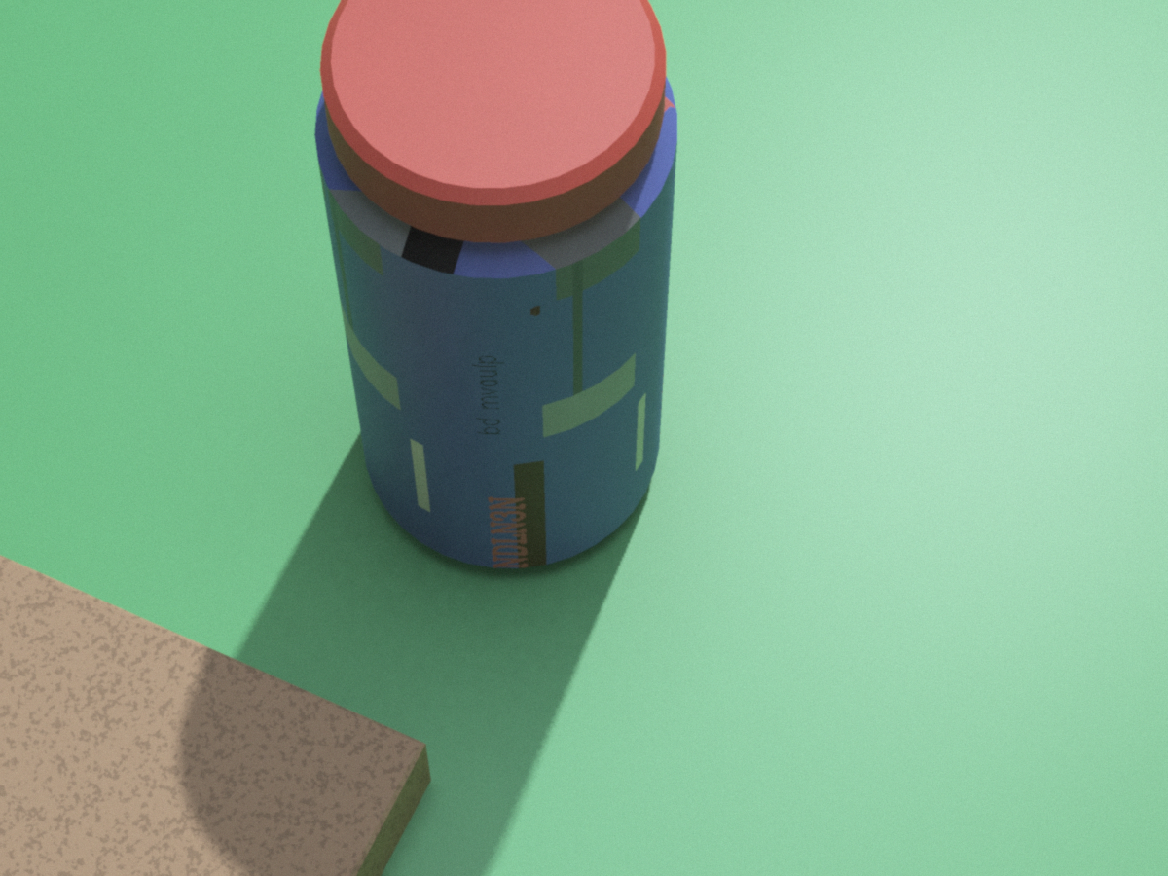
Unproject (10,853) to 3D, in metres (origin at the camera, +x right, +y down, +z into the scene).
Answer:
(-0.107, 0.078, 0.477)

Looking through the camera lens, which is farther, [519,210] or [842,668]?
[842,668]

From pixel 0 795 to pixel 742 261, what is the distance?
19.8 cm

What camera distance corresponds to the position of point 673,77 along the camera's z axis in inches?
23.15

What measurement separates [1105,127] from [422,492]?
189 millimetres

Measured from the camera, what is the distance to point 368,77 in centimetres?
41.8

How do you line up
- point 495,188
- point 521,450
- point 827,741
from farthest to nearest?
point 827,741
point 521,450
point 495,188

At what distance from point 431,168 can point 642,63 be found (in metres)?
0.04

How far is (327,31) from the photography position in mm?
425

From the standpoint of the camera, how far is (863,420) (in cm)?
54.5

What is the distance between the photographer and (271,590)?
526 millimetres

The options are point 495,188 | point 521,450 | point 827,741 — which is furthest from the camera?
point 827,741

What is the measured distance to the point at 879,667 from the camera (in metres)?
0.52

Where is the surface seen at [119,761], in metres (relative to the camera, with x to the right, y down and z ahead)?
(-0.088, 0.062, 0.485)

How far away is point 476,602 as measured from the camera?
52.5cm

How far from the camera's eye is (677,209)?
1.872ft

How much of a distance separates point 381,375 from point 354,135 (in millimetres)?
68

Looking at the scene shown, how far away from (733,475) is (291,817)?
0.12m

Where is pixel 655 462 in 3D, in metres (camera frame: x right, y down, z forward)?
(0.015, 0.005, 0.530)

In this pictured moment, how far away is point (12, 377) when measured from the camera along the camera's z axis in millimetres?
550

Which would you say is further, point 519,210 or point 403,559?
point 403,559

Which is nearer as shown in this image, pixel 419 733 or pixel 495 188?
pixel 495 188

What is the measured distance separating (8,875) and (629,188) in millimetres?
175
